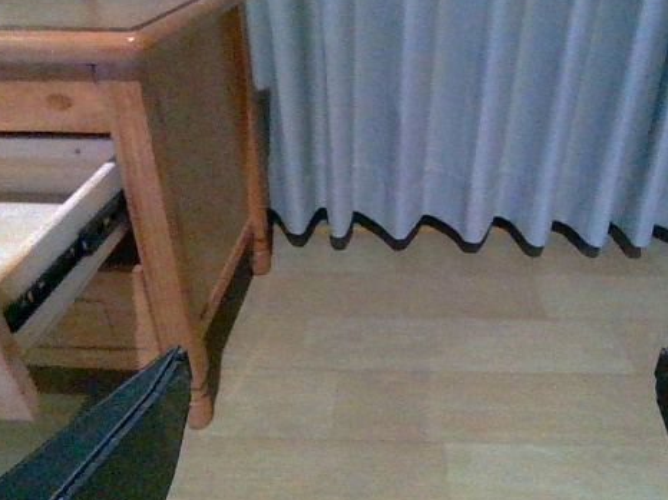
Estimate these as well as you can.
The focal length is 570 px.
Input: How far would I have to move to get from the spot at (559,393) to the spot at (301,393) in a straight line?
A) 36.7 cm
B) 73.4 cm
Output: A) 36.7 cm
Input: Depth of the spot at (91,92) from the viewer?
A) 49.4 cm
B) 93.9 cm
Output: A) 49.4 cm
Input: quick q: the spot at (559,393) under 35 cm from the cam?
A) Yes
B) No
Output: B) No
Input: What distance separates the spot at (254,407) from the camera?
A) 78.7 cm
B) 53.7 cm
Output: A) 78.7 cm
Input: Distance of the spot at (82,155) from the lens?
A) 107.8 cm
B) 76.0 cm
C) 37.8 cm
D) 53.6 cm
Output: D) 53.6 cm
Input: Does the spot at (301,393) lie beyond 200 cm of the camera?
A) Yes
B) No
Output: B) No
